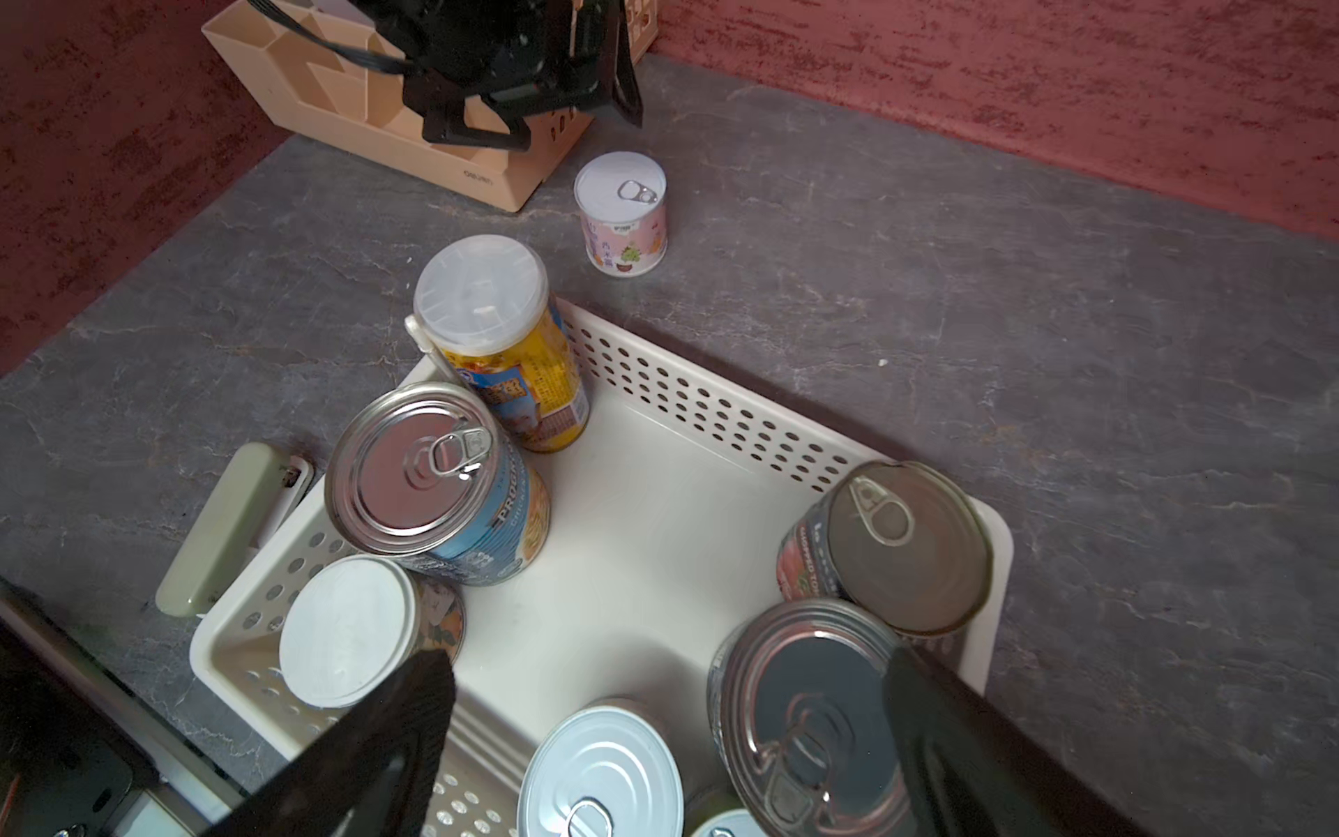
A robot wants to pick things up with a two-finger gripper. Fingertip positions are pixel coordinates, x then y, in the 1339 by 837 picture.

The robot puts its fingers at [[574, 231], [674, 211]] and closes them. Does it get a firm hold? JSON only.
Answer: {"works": true}

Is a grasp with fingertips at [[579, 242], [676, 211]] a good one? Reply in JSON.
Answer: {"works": true}

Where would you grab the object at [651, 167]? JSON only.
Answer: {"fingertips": [[573, 223], [674, 211]]}

